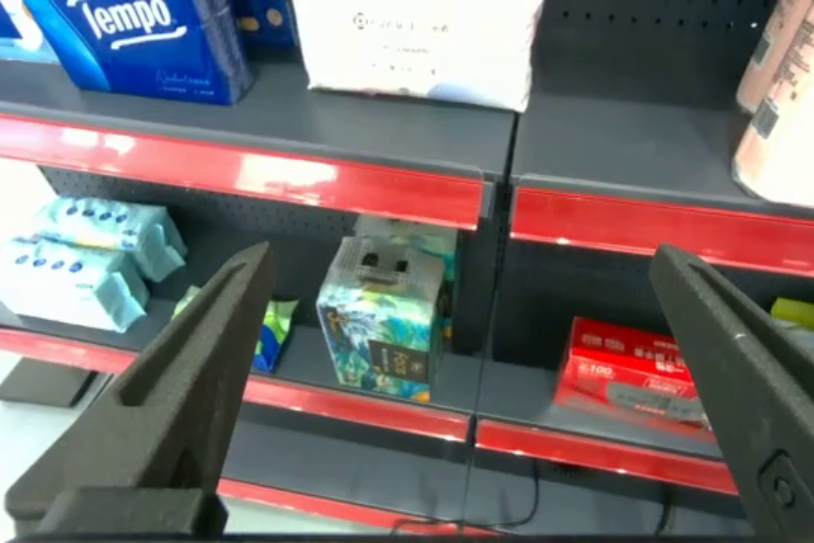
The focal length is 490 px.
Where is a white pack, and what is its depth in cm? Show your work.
Location: (440, 50)
Opposite edges: (303, 55), (529, 55)
Size in pixels = 529 − 303 = 226 px
True size ≈ 19.4 cm
Depth = focal length × true size / size in pixels = 490 × 19.4 / 226 = 42.1 cm
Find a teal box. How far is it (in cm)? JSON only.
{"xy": [385, 278], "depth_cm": 57.5}
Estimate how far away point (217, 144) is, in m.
0.401
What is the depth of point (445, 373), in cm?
71.7
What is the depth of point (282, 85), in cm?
46.1
